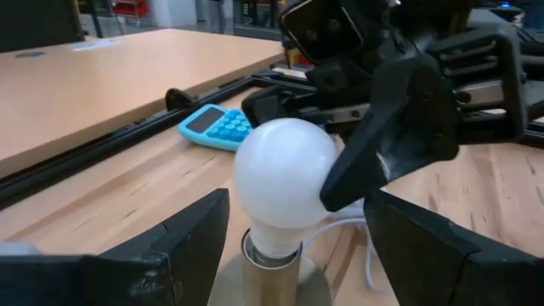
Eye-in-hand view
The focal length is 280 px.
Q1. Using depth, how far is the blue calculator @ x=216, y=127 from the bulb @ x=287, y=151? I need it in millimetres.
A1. About 326 millimetres apart.

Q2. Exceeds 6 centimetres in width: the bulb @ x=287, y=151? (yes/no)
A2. no

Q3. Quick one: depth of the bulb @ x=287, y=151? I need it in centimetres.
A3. It's roughly 12.3 centimetres from the lens.

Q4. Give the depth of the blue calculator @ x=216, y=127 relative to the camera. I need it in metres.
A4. Roughly 0.432 metres from the viewpoint.

